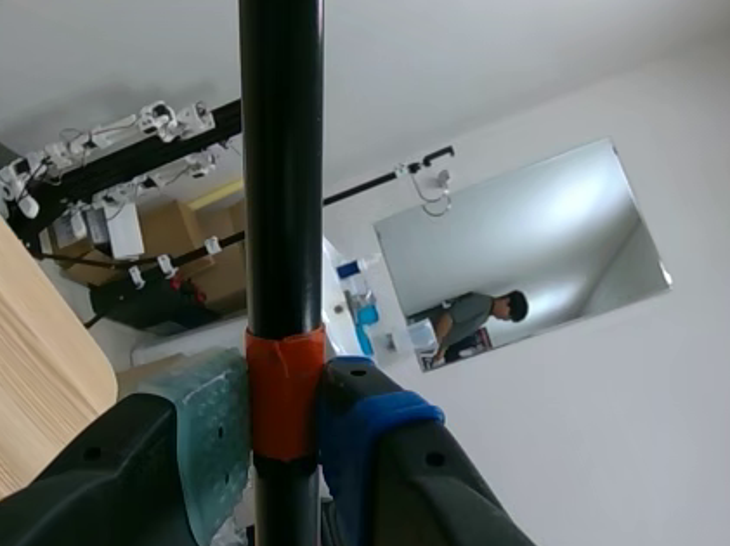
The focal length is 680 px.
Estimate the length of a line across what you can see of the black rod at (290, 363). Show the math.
Physical size ~ 1.3 cm
Edges: (248, 364), (323, 363)
Size in the image = sqrt((323 - 248)**2 + (364 - 363)**2) = 75 px
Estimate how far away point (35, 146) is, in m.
1.943
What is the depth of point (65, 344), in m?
0.637
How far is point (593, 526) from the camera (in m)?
2.459
